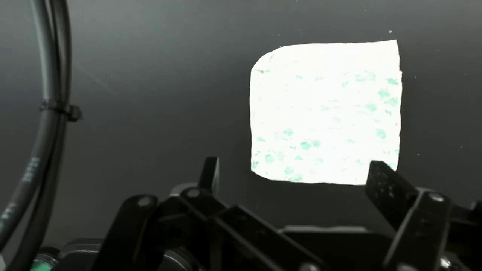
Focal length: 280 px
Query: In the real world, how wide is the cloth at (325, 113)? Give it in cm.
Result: 18.2 cm
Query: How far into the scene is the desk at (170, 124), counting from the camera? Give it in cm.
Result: 39.5 cm
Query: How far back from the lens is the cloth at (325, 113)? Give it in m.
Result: 0.349 m
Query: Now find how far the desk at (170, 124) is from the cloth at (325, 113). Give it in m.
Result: 0.214 m
